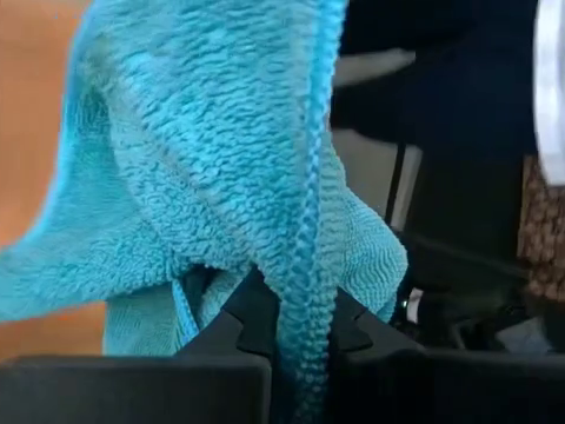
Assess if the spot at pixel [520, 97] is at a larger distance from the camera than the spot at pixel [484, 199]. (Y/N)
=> N
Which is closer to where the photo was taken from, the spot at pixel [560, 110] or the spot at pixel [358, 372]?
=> the spot at pixel [358, 372]
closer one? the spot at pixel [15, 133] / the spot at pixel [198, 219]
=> the spot at pixel [198, 219]
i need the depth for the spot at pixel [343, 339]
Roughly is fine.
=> approx. 6 centimetres
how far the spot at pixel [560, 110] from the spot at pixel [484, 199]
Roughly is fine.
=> approx. 128 centimetres
